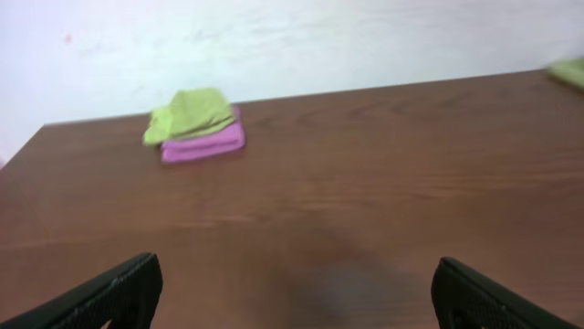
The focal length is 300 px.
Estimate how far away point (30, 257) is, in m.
0.433
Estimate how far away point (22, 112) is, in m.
0.723
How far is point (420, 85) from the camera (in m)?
0.705
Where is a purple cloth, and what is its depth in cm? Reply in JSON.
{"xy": [225, 141], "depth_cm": 56.3}
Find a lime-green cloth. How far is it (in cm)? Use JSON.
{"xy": [197, 114], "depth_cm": 57.4}
